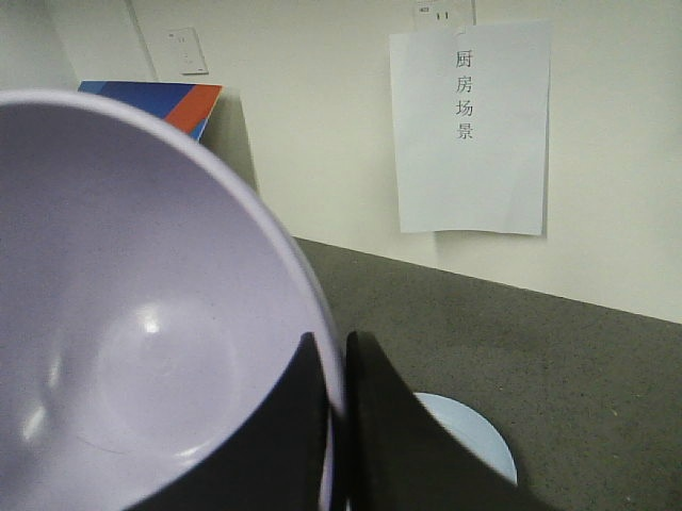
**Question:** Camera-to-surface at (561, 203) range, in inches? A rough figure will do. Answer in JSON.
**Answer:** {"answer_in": 30}

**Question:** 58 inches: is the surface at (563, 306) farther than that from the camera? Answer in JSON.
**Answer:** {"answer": false}

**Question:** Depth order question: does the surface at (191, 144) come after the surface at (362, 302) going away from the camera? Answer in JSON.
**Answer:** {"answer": false}

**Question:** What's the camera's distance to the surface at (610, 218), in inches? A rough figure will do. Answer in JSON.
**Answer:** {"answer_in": 28}

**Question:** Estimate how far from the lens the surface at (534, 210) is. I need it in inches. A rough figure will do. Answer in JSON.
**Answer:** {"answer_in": 31}

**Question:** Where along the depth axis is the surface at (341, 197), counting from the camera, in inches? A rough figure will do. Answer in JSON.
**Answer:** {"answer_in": 40}

